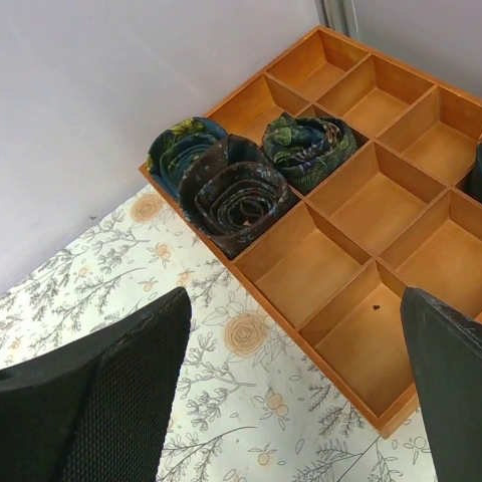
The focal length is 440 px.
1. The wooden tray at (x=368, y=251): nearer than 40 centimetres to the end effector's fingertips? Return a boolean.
True
